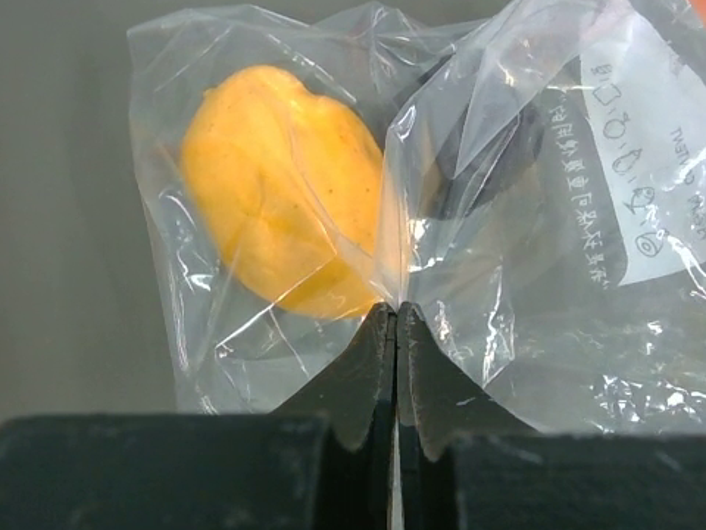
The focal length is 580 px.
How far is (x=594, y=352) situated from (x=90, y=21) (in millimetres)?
233

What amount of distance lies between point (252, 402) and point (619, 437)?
19.2 cm

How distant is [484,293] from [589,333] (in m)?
0.044

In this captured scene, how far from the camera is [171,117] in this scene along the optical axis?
0.726 feet

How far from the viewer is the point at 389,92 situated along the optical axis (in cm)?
23.1

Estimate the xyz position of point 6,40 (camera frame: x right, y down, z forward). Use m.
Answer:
(-0.127, -0.082, 0.215)

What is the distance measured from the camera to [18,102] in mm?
214

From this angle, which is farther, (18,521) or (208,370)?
(208,370)

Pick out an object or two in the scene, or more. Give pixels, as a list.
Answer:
- zip-top bag (650, 184)

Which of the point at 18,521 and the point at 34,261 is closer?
the point at 18,521

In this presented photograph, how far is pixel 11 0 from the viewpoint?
217 mm

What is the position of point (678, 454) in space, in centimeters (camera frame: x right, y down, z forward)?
(1.9, 1.1, 3.2)

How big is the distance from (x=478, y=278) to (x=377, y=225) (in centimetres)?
6.6

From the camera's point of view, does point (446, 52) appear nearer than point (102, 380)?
No

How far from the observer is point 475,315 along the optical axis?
0.228m

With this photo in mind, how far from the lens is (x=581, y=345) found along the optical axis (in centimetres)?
22.2

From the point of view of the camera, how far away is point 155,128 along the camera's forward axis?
0.725 ft

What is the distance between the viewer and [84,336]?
0.699 feet
